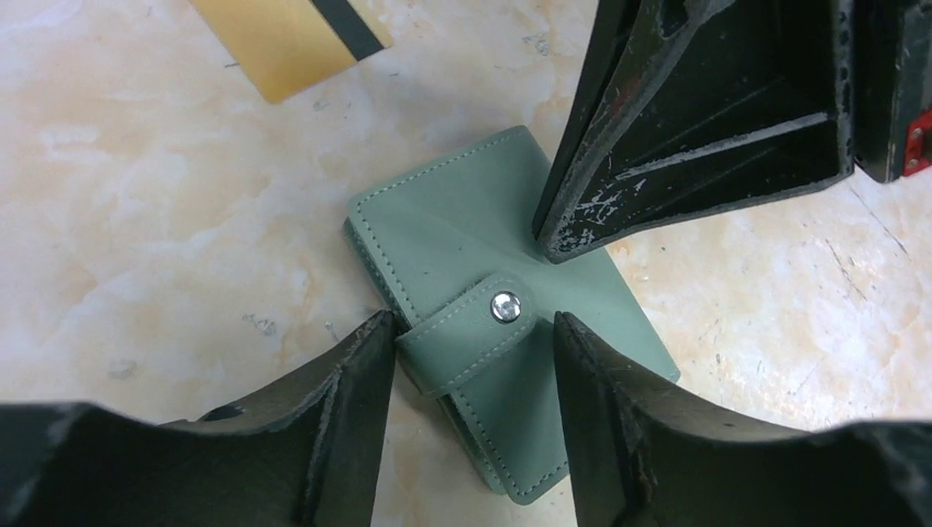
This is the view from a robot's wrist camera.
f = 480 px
Poking the gold card at (296, 41) so it moves away from the image's vertical centre line: right or left side?
right
If the image were flipped top to bottom before planning, on which side, left or right, would the gold card at (296, 41) appear?
left
